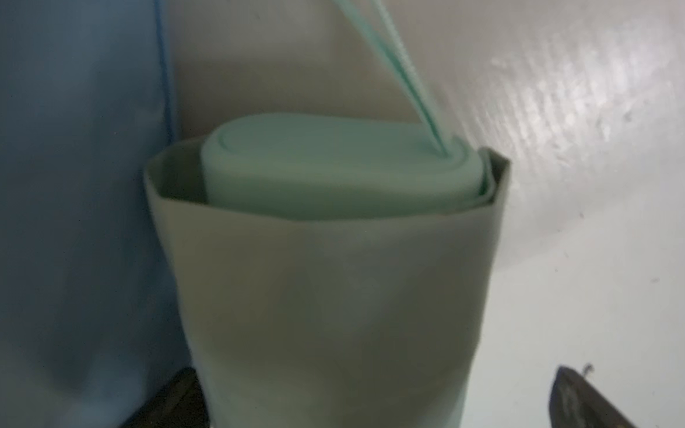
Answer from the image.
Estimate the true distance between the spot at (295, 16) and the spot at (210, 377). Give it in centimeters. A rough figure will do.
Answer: Looks like 7 centimeters.
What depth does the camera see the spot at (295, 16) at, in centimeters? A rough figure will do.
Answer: The camera is 8 centimeters from the spot at (295, 16).
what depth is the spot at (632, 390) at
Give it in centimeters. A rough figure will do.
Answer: 14 centimeters from the camera.
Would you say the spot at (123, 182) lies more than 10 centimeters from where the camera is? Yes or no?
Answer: no
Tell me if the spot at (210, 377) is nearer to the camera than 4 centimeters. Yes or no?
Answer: no
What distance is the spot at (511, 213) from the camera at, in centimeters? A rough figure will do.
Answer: The depth is 10 centimeters.
